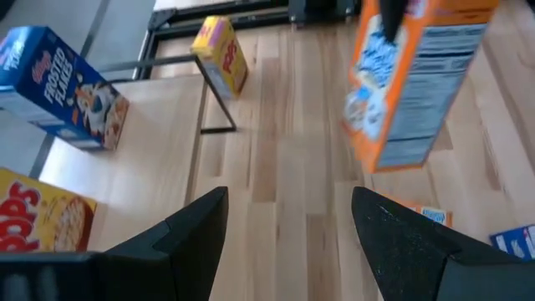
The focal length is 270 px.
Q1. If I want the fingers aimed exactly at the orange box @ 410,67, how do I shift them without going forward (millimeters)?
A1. 69 millimetres right / 49 millimetres up

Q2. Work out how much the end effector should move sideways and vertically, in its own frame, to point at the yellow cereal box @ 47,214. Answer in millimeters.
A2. 209 millimetres left / 78 millimetres down

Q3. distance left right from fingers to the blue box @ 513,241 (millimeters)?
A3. 259 millimetres right

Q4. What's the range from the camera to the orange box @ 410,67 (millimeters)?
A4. 153 millimetres

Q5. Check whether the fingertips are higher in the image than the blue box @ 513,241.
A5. yes

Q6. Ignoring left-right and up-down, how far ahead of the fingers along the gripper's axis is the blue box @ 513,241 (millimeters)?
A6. 149 millimetres

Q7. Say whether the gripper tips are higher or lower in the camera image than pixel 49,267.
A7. higher

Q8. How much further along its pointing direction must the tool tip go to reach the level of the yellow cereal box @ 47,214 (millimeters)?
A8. 108 millimetres

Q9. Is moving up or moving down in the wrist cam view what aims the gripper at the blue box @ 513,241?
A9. down

